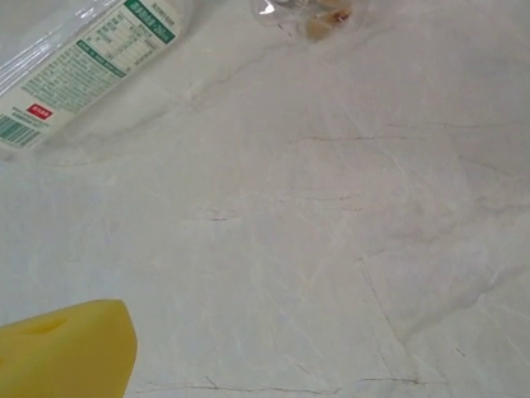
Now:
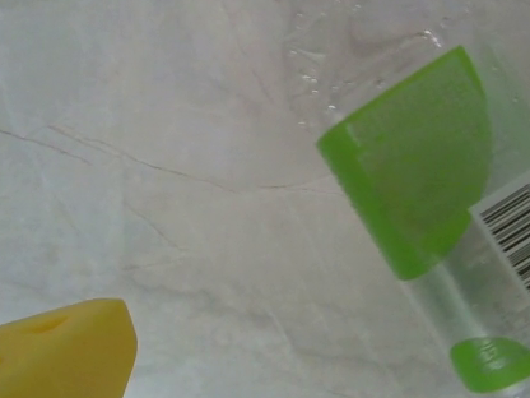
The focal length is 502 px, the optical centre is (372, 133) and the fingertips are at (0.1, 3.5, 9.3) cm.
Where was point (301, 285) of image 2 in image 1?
out of view
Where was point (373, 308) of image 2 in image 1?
out of view
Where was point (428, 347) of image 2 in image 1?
out of view
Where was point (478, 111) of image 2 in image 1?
out of view
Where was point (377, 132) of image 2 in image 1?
out of view
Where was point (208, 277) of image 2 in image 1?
out of view
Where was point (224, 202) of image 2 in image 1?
out of view
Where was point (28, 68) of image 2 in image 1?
[361, 93]
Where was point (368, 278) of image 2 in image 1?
out of view
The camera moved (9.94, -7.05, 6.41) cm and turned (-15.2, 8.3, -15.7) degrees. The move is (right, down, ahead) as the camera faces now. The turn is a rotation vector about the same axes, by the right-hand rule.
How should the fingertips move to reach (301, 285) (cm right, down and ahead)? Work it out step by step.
Same point in image 1: out of view, so can't triangulate
Depth ≈ 17.1 cm
Right of the camera = (x - centre x) · depth / focal length = (301 - 372) · 17.1 / 502 = -2.4 cm
Down from the camera = (y - centre y) · depth / focal length = (285 - 133) · 17.1 / 502 = 5.2 cm
Offset = (right, down, depth) - fingertips = (-2.4, 5.2, 17.1) - (0.1, 3.5, 9.3) = (-2.5, 1.7, 7.8) cm
Between the fingers? no
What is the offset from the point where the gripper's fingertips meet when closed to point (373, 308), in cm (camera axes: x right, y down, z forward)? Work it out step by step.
Same point in image 1: out of view, so can't triangulate
Depth ≈ 16.9 cm
Right of the camera = (x - centre x) · depth / focal length = (373 - 372) · 16.9 / 502 = 0.0 cm
Down from the camera = (y - centre y) · depth / focal length = (308 - 133) · 16.9 / 502 = 5.9 cm
Offset = (right, down, depth) - fingertips = (0.0, 5.9, 16.9) - (0.1, 3.5, 9.3) = (-0.1, 2.4, 7.6) cm
Between the fingers? no
